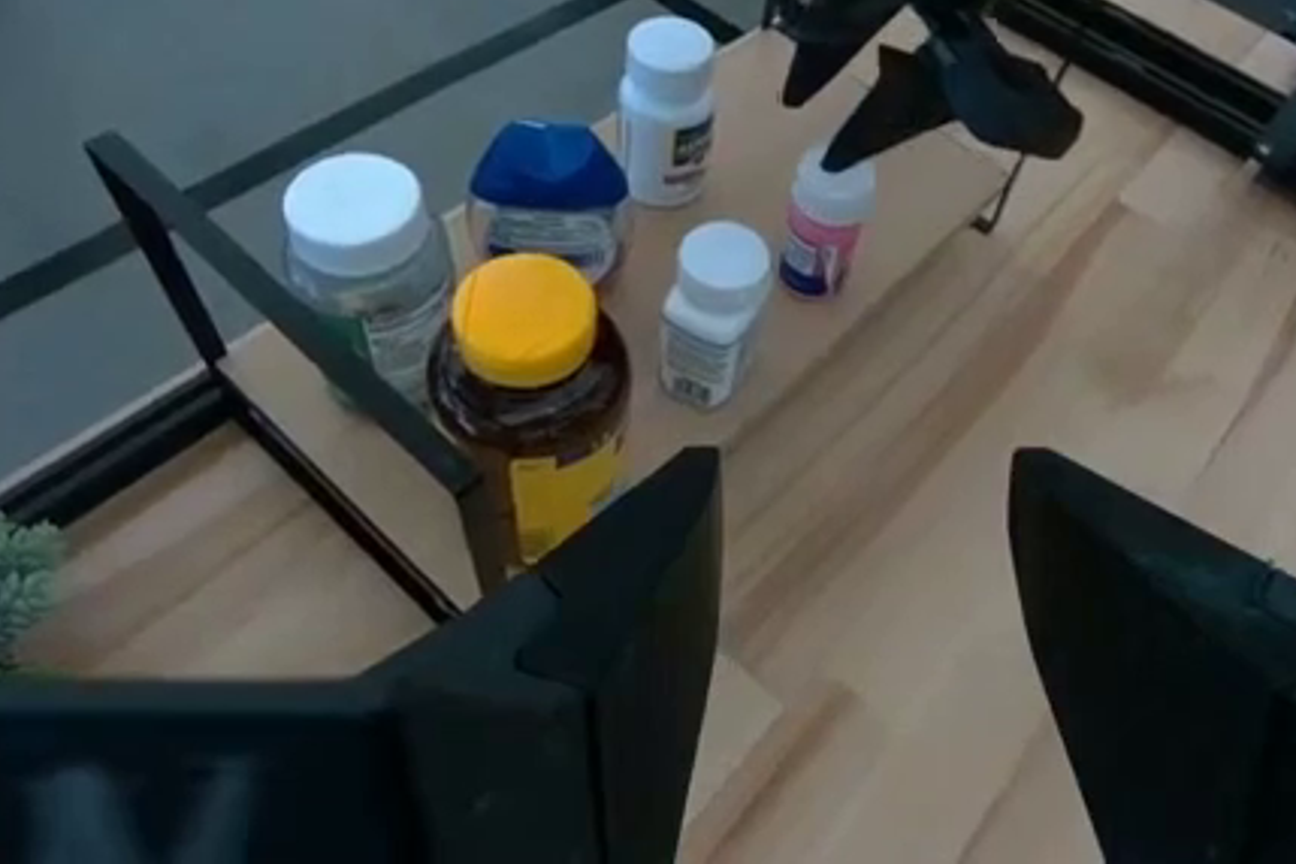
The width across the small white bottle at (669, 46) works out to 4.7 centimeters.
